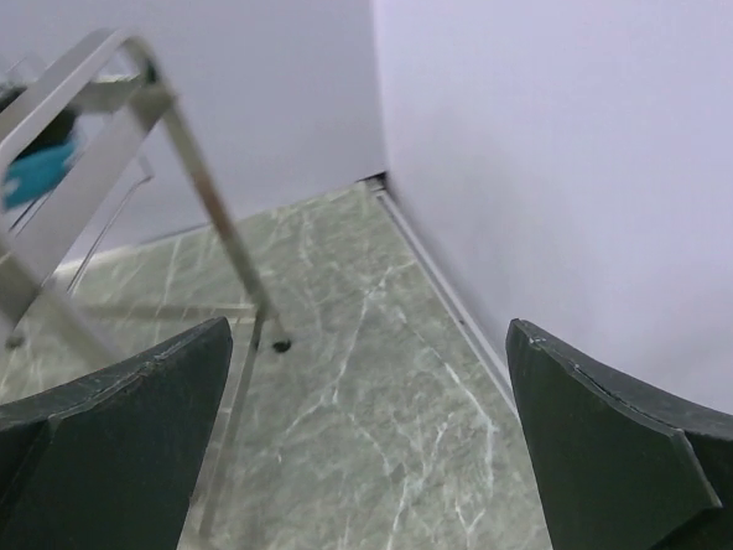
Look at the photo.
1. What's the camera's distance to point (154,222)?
approximately 31.1 inches
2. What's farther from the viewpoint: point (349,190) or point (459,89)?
point (349,190)
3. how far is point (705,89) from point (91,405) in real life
approximately 12.0 inches
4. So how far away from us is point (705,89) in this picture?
approximately 9.8 inches
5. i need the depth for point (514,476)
approximately 19.7 inches
